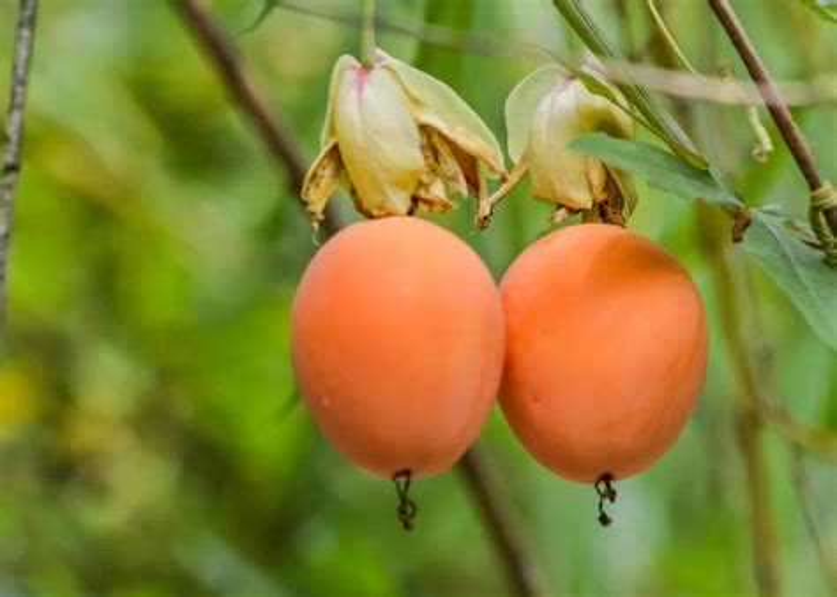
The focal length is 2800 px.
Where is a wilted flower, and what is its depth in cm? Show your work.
Position in the image: (399, 143)
Edge pixels: (324, 129), (502, 161)
Apparent span = √((502 − 324)² + (161 − 129)²) = 181 px
Physical span ≈ 3.3 cm
Depth = focal length × physical span ÷ apparent span = 2800 × 3.3 ÷ 181 = 51.0 cm
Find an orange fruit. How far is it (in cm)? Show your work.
Position in the image: (601, 350)
Edge pixels: (594, 481), (601, 225)
Apparent span = √((601 − 594)² + (481 − 225)²) = 256 px
Physical span ≈ 4.5 cm
Depth = focal length × physical span ÷ apparent span = 2800 × 4.5 ÷ 256 = 49.2 cm
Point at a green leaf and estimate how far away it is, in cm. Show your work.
Position in the image: (657, 168)
Edge pixels: (578, 138), (742, 202)
Apparent span = √((742 − 578)² + (202 − 138)²) = 176 px
Physical span ≈ 3.0 cm
Depth = focal length × physical span ÷ apparent span = 2800 × 3.0 ÷ 176 = 47.7 cm
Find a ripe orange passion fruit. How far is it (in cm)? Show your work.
Position in the image: (398, 345)
Edge pixels: (387, 218), (410, 474)
Apparent span = √((410 − 387)² + (474 − 218)²) = 257 px
Physical span ≈ 4.4 cm
Depth = focal length × physical span ÷ apparent span = 2800 × 4.4 ÷ 257 = 47.9 cm
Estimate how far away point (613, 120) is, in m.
0.515
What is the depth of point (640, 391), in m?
0.488
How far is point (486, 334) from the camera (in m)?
0.483
